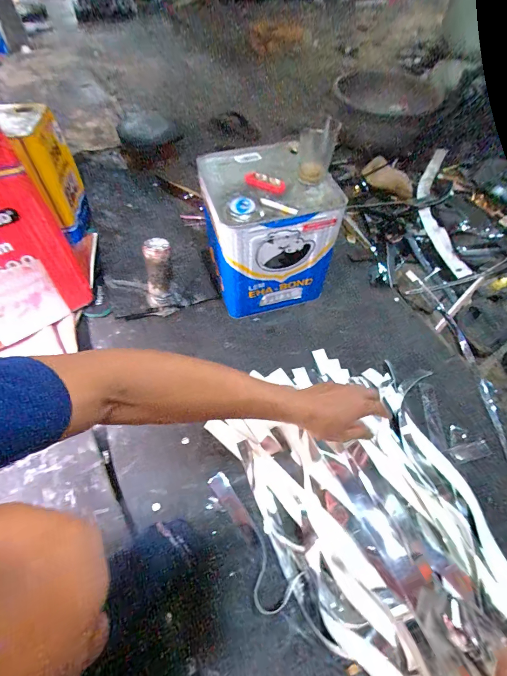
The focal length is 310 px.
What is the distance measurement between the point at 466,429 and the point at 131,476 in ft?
2.042

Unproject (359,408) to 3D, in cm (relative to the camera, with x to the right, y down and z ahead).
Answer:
(14.2, 9.5, 41.9)

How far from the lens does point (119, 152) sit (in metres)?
1.066

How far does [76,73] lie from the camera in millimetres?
1505

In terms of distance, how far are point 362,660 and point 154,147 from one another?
1.302 m

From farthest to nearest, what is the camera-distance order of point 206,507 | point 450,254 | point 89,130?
point 89,130
point 450,254
point 206,507

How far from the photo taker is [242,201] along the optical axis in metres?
0.531

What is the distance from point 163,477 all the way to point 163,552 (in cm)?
11.2

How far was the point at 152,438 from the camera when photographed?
59.0 centimetres

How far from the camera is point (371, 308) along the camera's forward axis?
73.8 centimetres

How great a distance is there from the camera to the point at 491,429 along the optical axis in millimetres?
583

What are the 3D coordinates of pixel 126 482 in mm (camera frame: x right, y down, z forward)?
(-223, 253, 553)

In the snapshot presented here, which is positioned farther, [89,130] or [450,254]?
[89,130]

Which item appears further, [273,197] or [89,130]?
[89,130]

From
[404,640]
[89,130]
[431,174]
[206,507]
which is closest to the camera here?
[404,640]

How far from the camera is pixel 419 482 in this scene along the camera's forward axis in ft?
1.624

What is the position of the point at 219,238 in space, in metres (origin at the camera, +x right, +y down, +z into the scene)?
(-0.059, -0.173, 0.543)

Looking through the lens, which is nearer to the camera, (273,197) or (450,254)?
(273,197)

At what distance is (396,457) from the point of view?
1.675 feet

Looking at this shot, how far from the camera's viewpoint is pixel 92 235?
2.512ft

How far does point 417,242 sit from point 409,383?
1.493ft

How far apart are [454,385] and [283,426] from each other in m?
0.359

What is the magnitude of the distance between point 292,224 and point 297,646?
2.121 feet
